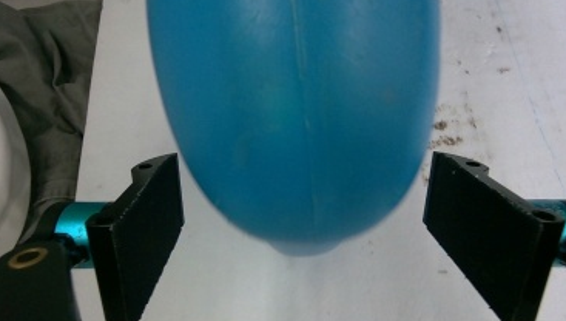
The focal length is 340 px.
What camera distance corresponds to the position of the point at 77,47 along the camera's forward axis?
0.975ft

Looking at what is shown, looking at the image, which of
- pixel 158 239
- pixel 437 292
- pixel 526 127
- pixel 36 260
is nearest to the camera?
pixel 36 260

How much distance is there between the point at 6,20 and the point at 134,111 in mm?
148

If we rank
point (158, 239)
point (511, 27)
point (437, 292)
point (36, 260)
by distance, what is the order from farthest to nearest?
point (511, 27)
point (437, 292)
point (158, 239)
point (36, 260)

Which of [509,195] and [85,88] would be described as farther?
[85,88]

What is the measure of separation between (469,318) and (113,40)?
300 millimetres

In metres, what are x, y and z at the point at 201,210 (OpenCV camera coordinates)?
(-0.052, 0.031, 0.210)

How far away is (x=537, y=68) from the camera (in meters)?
0.225

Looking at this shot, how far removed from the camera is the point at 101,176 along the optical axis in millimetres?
220

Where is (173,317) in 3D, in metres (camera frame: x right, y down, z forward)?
(-0.064, 0.091, 0.193)

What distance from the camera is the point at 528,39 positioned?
23.2cm

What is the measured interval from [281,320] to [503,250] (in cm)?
14.2

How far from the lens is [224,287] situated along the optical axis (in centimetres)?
19.6

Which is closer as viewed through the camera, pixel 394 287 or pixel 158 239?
pixel 158 239

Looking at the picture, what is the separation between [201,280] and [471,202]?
0.520ft

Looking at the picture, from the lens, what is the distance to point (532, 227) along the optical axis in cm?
6.8

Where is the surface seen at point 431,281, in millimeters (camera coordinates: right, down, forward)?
(82, 67, 192)

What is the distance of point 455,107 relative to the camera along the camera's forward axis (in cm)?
22.0

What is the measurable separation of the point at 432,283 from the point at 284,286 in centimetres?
8.2

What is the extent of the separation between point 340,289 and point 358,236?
3.1 cm

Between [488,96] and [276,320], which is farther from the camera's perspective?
[488,96]

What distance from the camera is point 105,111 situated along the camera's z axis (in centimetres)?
23.4

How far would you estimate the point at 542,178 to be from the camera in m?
0.205
